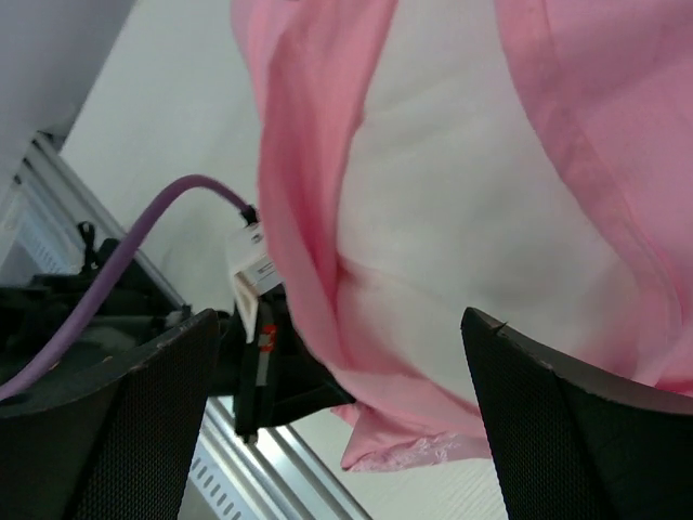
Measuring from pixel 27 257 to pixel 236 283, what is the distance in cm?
47.5

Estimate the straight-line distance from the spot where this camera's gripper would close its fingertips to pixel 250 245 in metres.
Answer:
0.117

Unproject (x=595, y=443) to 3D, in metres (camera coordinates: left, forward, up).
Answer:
(-0.042, 0.071, -0.031)

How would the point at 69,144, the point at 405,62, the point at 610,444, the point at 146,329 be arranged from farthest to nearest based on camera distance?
1. the point at 69,144
2. the point at 405,62
3. the point at 146,329
4. the point at 610,444

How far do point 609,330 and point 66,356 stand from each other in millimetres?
318

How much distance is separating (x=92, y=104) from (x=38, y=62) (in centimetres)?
8.2

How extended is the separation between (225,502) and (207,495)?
0.077 ft

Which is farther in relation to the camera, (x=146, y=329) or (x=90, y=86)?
(x=90, y=86)

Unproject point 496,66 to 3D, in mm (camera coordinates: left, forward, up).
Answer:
(-110, 305, 141)

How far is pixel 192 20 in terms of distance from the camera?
44.8cm

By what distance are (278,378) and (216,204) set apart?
0.208 meters

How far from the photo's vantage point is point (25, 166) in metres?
0.569

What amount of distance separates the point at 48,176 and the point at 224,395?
44.9 cm

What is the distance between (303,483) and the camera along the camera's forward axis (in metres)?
0.380

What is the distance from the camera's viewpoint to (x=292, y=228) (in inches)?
10.30

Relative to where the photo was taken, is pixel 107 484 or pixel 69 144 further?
pixel 69 144

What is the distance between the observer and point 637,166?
0.876 ft

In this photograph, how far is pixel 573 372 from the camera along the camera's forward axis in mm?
89

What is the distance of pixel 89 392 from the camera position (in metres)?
0.079

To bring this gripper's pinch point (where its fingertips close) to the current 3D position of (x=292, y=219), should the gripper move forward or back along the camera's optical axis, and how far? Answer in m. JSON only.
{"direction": "forward", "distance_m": 0.118}

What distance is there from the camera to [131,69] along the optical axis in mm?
487

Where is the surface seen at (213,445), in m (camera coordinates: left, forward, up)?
(0.131, 0.422, -0.185)

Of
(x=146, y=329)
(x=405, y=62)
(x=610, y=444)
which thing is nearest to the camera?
(x=610, y=444)

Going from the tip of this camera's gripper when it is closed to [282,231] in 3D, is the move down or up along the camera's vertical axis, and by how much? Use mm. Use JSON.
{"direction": "up", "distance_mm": 38}

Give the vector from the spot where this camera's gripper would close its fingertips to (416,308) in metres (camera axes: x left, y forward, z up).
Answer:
(-0.058, 0.185, -0.016)

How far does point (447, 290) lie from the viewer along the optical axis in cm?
32.6

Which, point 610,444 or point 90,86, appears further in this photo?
point 90,86
